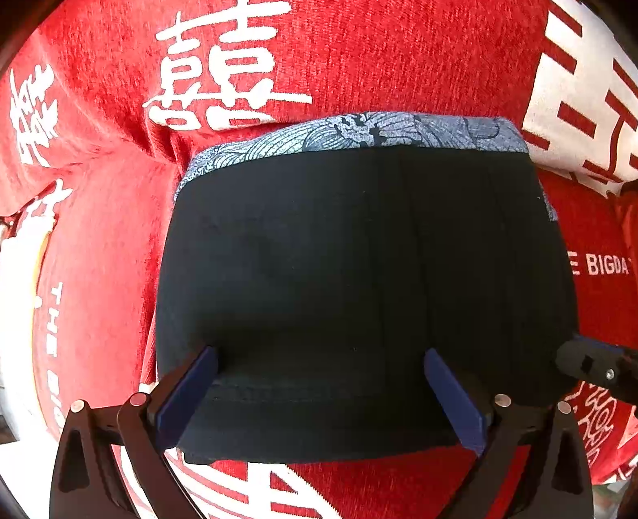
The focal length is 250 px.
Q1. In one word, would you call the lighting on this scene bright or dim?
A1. Bright

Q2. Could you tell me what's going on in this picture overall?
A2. A folded black garment with a blue-grey patterned band along its top edge lies on a bright red fabric covered in white Chinese characters and some English lettering. Dark gripper arms with blue inner pads reach in from the bottom and right side of the view.

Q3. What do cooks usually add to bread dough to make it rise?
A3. Yeast

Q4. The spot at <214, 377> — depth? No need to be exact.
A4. About 0.10 m.

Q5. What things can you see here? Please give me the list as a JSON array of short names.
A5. ["folded black garment", "blue-grey patterned band", "red fabric with white characters", "dark gripper arms with blue pads"]

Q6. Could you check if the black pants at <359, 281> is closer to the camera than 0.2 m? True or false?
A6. true

